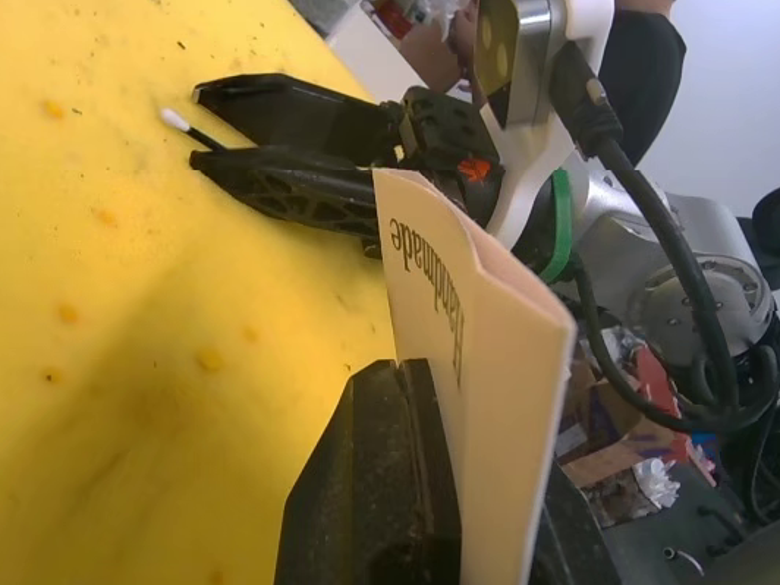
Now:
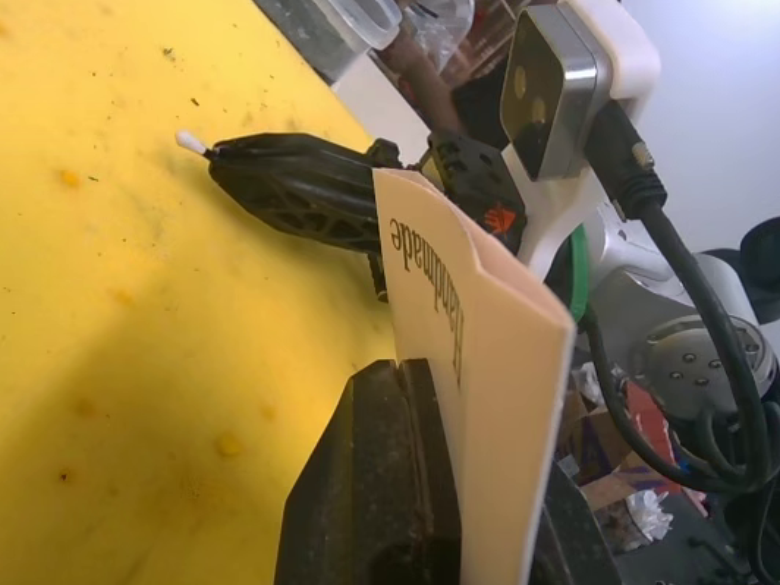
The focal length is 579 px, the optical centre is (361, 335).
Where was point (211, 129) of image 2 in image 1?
[197, 72]
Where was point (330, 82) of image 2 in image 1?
[324, 35]
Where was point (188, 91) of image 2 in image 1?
[174, 34]
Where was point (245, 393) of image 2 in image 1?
[227, 316]
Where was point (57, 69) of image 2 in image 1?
[40, 5]
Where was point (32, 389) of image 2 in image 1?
[17, 295]
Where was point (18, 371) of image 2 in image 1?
[2, 279]
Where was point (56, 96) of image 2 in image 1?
[39, 30]
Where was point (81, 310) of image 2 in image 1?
[64, 229]
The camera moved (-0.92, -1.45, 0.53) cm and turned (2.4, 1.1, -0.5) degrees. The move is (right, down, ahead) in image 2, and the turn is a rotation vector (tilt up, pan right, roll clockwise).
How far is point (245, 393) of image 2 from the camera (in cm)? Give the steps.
Same point in image 1: (227, 316)
Lens distortion: small
With the camera's turn undone = (227, 316) rotated by (-2.4, -1.1, 0.5) degrees = (215, 339)
Disparity in y = 339 - 393 = -54 px
Pixels from centre = 339 - 335 = 4 px
Depth = (focal length * move down - pixels from centre * move ahead) / disparity = (579 * (-1.45) - 4 * 0.53) / (-54) = (-839.55 - 2.12) / (-54) = -841.67 / (-54) = 15.6 cm
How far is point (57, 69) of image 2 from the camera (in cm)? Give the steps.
Same point in image 1: (40, 5)
Lens distortion: small
With the camera's turn undone = (40, 5) rotated by (-2.4, -1.1, 0.5) degrees = (36, 30)
Disparity in y = 30 - 69 = -39 px
Pixels from centre = 30 - 335 = -305 px
Depth = (focal length * move down - pixels from centre * move ahead) / disparity = (579 * (-1.45) - (-305) * 0.53) / (-39) = (-839.55 - (-161.65)) / (-39) = -677.9 / (-39) = 17.4 cm
